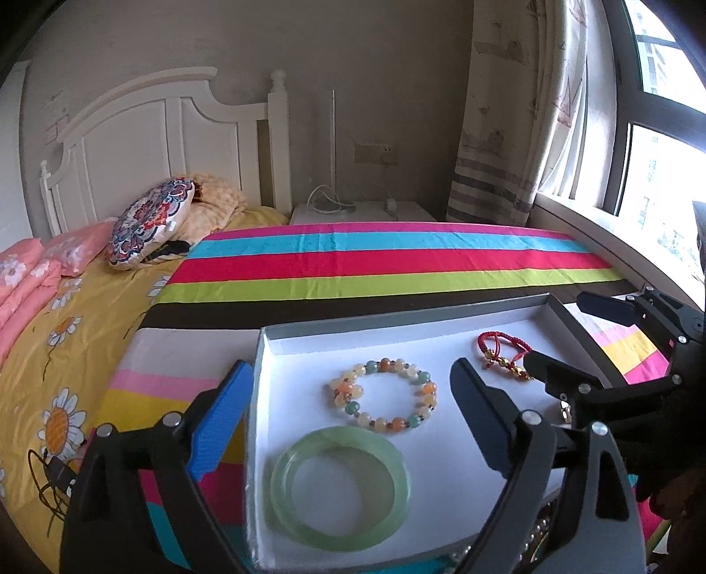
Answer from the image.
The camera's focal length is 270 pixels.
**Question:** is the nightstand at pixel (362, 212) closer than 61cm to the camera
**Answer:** No.

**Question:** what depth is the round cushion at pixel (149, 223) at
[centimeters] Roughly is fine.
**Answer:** 58cm.

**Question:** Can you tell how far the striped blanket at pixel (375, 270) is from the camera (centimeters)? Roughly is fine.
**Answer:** 34cm.

